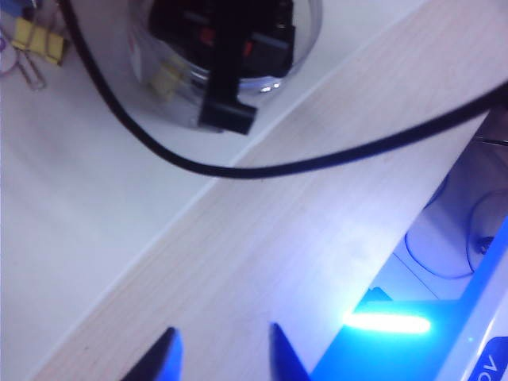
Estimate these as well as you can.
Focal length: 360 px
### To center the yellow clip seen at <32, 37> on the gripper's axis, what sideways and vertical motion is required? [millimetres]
The move is 118 millimeters left and 57 millimeters up.

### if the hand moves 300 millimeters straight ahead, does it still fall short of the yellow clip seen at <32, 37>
no

